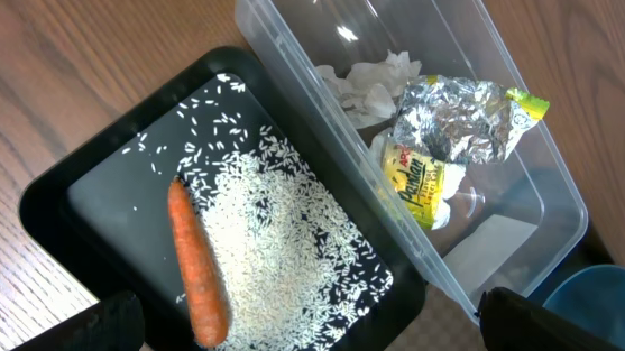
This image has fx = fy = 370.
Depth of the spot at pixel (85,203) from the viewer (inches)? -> 10.5 in
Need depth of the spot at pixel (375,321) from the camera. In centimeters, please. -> 34.1 cm
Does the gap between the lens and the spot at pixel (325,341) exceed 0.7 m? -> No
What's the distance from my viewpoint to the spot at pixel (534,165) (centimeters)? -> 29.6 cm
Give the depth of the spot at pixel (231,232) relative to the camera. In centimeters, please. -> 29.8 cm
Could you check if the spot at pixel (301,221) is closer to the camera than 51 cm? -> Yes
